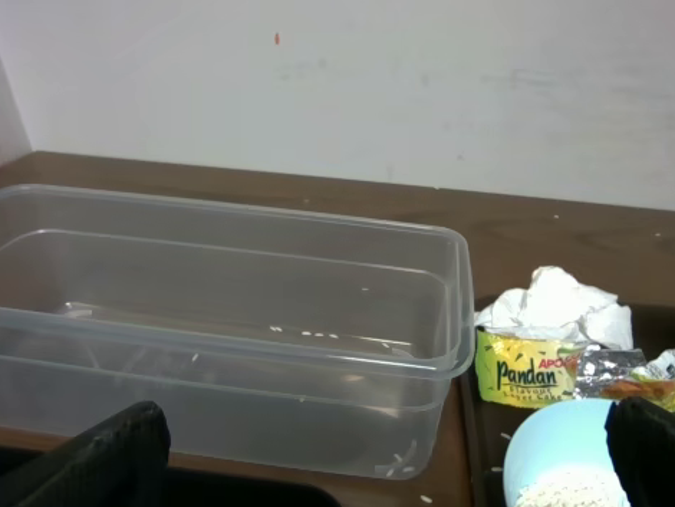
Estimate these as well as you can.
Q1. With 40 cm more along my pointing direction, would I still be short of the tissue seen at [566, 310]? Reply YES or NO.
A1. NO

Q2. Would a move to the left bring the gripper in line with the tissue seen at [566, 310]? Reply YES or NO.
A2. NO

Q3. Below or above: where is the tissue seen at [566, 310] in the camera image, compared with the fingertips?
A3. above

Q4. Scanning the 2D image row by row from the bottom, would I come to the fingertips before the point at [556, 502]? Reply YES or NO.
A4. NO

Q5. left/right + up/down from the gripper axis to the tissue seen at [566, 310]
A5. 13.4 cm right and 11.8 cm down

